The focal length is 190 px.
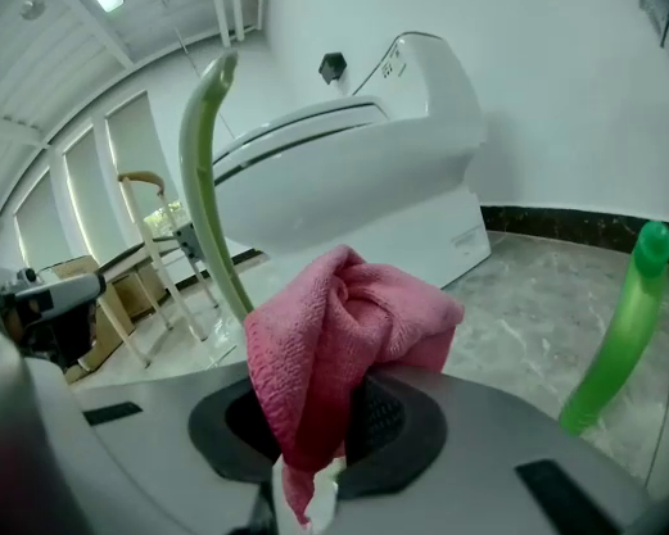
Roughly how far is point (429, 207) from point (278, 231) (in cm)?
36.3

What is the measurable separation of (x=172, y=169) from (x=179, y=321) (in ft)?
5.442

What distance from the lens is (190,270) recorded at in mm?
1840

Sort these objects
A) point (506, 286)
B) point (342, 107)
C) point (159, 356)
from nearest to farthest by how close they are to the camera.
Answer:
1. point (342, 107)
2. point (506, 286)
3. point (159, 356)

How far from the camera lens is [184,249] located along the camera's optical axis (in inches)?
15.58

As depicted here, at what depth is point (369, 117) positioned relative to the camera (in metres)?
0.299

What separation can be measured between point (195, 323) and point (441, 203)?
0.917m

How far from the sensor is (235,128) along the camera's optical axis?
5.319 feet

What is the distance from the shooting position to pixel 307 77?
46.99 inches

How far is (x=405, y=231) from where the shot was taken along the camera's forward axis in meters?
0.443

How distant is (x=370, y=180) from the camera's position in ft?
1.129

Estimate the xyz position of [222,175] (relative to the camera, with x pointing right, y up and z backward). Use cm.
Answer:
(-19.2, 15.9, -28.6)

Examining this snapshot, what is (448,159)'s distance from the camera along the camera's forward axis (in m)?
0.353

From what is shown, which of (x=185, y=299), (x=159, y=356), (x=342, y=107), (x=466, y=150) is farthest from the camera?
(x=185, y=299)

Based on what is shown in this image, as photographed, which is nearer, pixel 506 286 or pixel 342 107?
pixel 342 107

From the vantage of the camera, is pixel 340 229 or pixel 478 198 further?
pixel 478 198

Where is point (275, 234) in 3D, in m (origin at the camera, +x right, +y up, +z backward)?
(-0.122, 0.069, -0.388)

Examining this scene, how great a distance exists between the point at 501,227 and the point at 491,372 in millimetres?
586

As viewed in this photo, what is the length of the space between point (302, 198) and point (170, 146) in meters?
2.327

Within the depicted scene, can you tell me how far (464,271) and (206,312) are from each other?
119.6 cm

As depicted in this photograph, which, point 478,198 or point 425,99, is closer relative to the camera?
point 425,99

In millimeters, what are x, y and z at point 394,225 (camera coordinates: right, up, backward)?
(140, 97, -436)

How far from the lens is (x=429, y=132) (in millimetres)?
312
